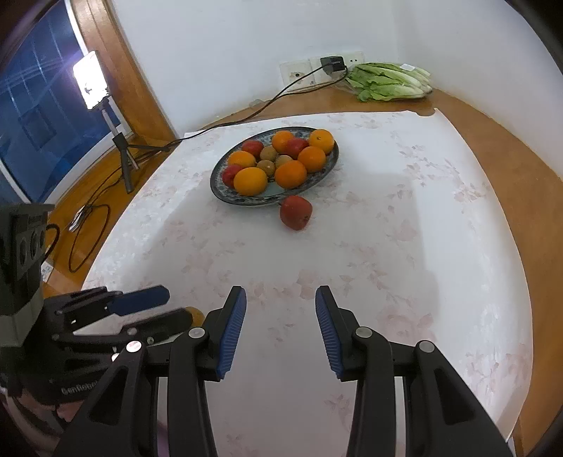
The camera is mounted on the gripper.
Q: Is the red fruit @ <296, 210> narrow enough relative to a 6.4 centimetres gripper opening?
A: yes
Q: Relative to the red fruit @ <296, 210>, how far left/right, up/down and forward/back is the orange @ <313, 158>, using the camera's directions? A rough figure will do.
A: right 2 centimetres, up 6 centimetres, forward 3 centimetres
